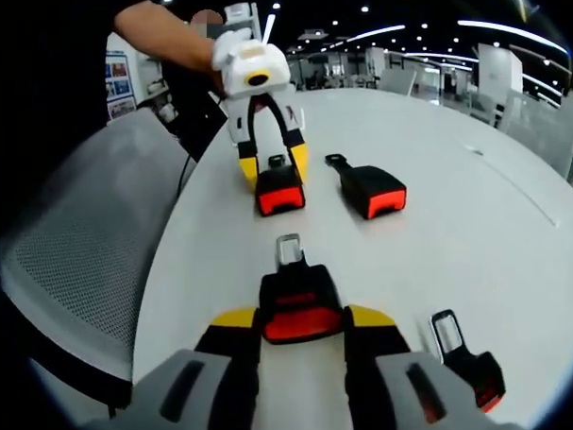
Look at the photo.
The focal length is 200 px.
Pixel (316, 56) closer than pixel (401, 105)? (Y/N)
N.
Which one is farther, camera-wise: pixel (400, 272) or pixel (275, 242)?
Pixel (275, 242), it's more distant.
From the camera's viewpoint, is pixel (376, 321) closer in than pixel (432, 256)? (Y/N)
Y.
depth of pixel (436, 213)
Round it.
Roughly 0.17 m.
How far does pixel (275, 242) sit from pixel (316, 56)? Round it.
Roughly 6.86 m in a straight line.
